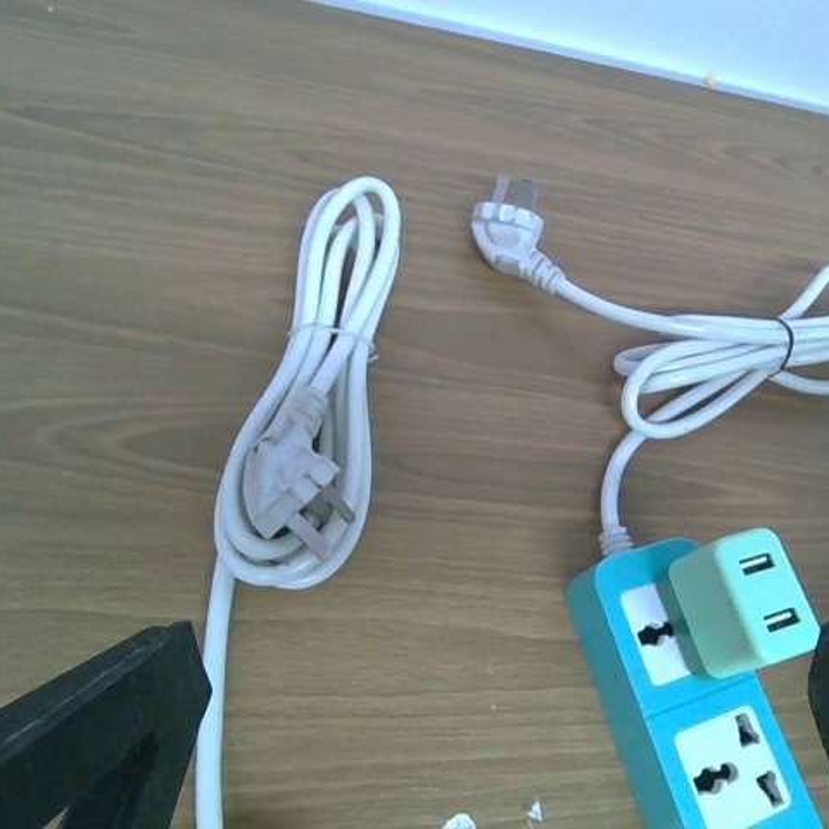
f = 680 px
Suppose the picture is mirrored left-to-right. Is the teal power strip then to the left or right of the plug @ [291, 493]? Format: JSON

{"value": "left"}

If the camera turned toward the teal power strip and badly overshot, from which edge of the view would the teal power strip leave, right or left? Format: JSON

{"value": "left"}

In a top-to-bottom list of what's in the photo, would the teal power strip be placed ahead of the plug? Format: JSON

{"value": "no"}

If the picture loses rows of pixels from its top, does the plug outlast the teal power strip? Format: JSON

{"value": "no"}

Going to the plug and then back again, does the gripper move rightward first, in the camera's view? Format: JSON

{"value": "no"}

